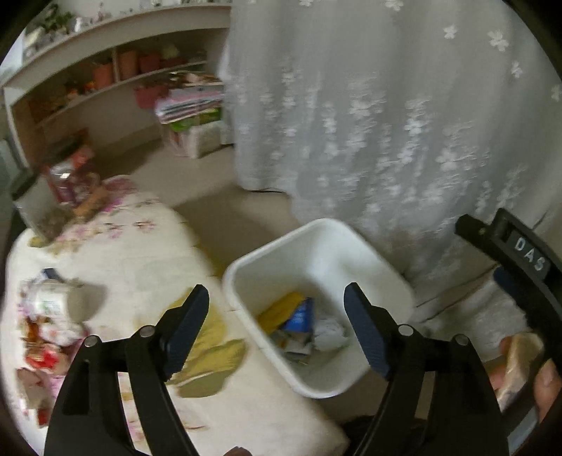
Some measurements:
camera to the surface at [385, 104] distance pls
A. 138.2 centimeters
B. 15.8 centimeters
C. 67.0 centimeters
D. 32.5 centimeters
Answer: D
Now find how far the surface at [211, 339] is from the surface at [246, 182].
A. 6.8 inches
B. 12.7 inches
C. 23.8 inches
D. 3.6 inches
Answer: C
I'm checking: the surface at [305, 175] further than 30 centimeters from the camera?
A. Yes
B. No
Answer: A
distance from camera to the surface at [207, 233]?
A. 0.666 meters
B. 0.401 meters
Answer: A
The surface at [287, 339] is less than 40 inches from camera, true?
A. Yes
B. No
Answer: A
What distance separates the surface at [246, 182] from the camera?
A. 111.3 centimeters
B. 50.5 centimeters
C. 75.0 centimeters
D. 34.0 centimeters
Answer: C
